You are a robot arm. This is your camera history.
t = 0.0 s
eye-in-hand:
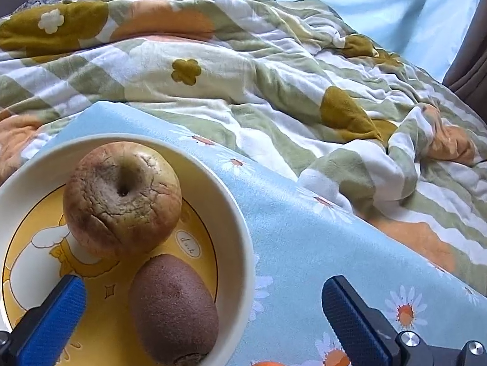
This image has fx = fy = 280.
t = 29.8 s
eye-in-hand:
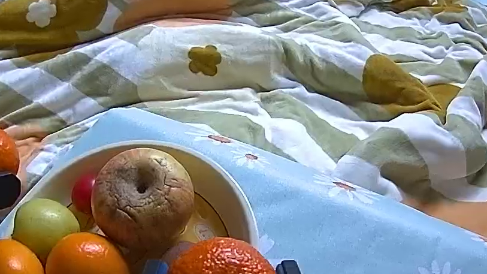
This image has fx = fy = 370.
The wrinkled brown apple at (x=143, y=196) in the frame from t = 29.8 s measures 7.1 cm across.
